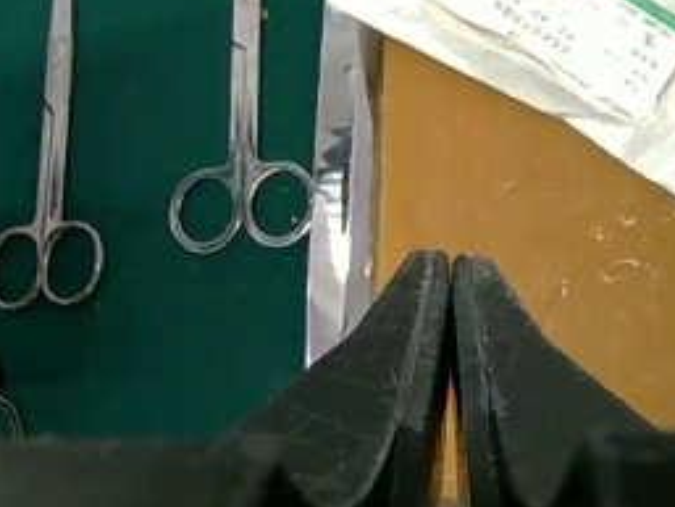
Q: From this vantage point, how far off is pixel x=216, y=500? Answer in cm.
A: About 4.0 cm
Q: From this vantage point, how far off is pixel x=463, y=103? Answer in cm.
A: About 31.7 cm
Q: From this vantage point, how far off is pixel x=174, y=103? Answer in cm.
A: About 36.3 cm
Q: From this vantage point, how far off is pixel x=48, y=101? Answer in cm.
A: About 38.3 cm
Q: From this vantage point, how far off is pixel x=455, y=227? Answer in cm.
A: About 31.2 cm
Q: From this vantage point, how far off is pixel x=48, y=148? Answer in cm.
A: About 37.9 cm
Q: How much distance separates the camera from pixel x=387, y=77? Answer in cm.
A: About 32.8 cm
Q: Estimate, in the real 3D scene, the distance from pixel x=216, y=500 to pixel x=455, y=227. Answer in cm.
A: About 27.5 cm
